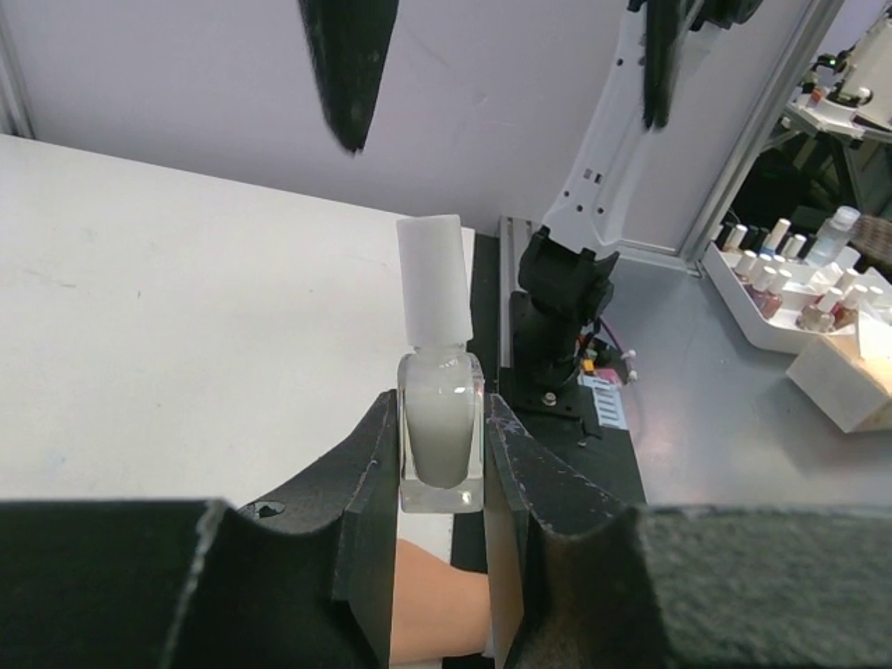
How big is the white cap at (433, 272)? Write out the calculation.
Actual size ≈ 2.9 cm
Edge pixels: (429, 218), (440, 344)
Size in the image = √((440 - 429)² + (344 - 218)²) = 126 px
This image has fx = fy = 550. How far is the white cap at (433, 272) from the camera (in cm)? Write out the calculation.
Depth = focal length × actual size / size in the image = 550 × 2.9 / 126 = 12.7 cm
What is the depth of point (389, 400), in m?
0.140
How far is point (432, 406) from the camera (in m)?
0.124
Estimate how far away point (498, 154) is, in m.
0.780
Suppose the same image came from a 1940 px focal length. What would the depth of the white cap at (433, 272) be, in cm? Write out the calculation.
Depth = focal length × actual size / size in the image = 1940 × 2.9 / 126 = 44.7 cm
